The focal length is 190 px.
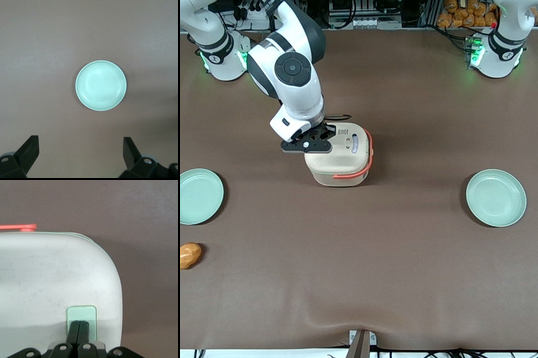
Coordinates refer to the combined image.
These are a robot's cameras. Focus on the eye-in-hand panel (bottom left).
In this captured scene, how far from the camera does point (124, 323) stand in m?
0.358

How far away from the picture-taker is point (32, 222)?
1.045 feet

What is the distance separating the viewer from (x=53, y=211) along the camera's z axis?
0.315 m

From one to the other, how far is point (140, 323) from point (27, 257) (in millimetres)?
279

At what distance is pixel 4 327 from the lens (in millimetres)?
163

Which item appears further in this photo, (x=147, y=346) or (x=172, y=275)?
(x=147, y=346)

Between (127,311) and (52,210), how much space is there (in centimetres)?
22.6

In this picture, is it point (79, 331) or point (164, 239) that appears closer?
point (79, 331)

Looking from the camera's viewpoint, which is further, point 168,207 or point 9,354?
point 168,207

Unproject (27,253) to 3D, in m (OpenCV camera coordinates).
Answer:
(-0.049, -0.013, 0.150)

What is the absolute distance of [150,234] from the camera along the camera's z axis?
1.063 feet

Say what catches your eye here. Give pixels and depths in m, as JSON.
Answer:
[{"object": "pale green button", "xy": [82, 315], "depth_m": 0.160}]

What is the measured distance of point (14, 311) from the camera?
15.9 cm

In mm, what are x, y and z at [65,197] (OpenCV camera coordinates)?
(-39, -120, 310)

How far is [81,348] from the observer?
11.0cm

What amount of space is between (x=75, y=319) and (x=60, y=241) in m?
0.067

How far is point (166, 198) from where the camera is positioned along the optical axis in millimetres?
312

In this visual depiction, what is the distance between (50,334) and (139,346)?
26.2 cm
